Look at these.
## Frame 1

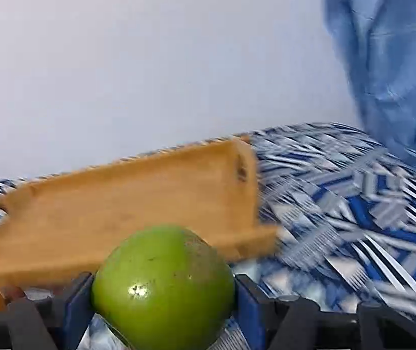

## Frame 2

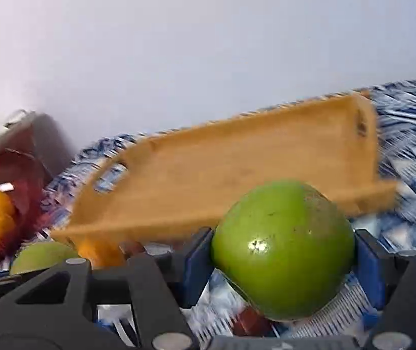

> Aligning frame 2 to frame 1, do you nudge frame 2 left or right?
left
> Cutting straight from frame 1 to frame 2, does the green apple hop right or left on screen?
right
